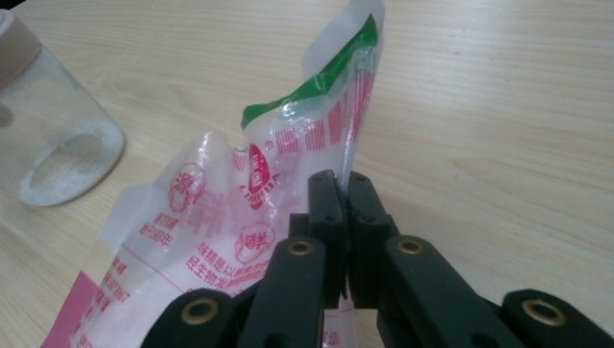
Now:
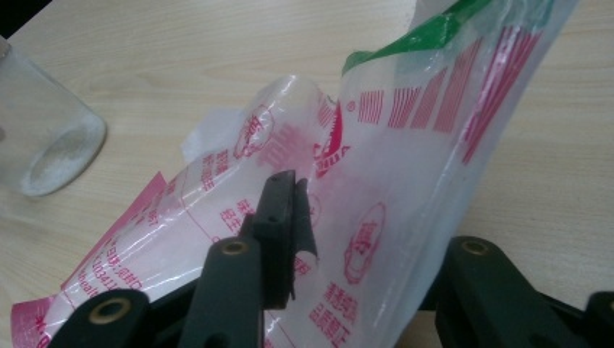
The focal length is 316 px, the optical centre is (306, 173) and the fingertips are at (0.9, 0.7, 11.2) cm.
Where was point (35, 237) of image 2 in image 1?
[22, 258]
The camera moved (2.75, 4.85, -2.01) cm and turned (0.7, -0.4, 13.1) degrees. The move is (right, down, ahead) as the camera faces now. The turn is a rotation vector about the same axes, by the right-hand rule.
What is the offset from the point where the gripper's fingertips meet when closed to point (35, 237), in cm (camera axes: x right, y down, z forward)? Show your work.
In image 1: (22, 258)
Lens distortion: small
Corrected for the turn = (22, 258) rotated by (-0.7, 0.4, -13.1) degrees = (52, 324)
Disparity in y = 324 - 237 = 87 px
Pixels from centre = 324 - 173 = 151 px
Depth = (focal length * move down - pixels from centre * move ahead) / disparity = (316 * 4.85 - 151 * (-2.01)) / 87 = (1532.6 - (-303.51)) / 87 = 1836.11 / 87 = 21.1 cm
Right of the camera ~ -18.3 cm
Down from the camera ~ 4.3 cm
From the fingertips = (right, down, depth) - fingertips = (-18.3, 4.3, 21.1) - (0.9, 0.7, 11.2) = (-19.2, 3.6, 9.9) cm
Between the fingers? no
